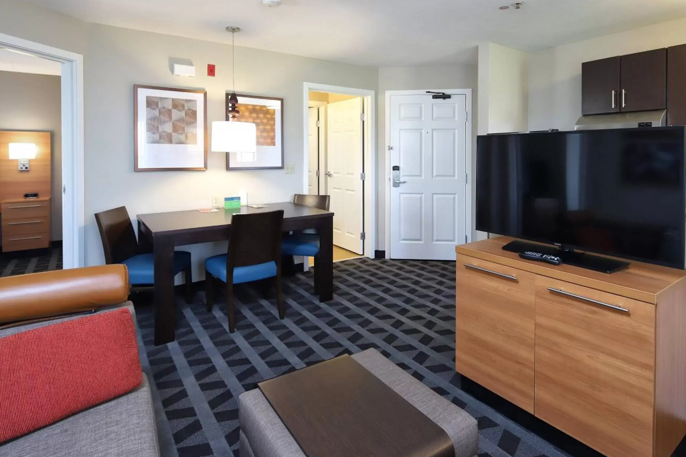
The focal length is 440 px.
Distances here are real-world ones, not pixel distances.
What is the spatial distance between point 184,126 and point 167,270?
169 cm

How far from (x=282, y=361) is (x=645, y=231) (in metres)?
2.09

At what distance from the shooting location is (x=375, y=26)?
150 inches

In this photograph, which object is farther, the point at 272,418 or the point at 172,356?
the point at 172,356

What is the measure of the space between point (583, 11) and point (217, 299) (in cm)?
390

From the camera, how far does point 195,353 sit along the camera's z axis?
2.90 metres

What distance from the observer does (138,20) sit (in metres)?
3.65

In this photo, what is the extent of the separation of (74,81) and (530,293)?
3777mm

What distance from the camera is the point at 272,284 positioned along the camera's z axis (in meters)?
4.53

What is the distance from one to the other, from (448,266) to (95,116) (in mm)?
3889

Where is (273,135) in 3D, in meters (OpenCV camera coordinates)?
(-0.74, -0.99, 4.70)

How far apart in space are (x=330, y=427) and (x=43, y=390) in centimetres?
89

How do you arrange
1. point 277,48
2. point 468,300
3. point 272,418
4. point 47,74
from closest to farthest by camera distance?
point 272,418 → point 468,300 → point 277,48 → point 47,74

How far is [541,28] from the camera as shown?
151 inches

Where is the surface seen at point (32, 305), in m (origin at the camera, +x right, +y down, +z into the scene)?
(-1.08, 0.27, 1.54)

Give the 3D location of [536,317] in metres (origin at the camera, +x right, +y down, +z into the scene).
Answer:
(0.85, 0.39, 1.88)

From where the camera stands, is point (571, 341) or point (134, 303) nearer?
point (571, 341)

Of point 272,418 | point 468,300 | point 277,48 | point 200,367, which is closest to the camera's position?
point 272,418

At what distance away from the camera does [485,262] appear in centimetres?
210

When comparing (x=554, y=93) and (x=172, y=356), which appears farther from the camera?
(x=554, y=93)

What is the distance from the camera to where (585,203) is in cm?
190

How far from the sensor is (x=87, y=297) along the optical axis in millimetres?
1642

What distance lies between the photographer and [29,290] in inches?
60.8
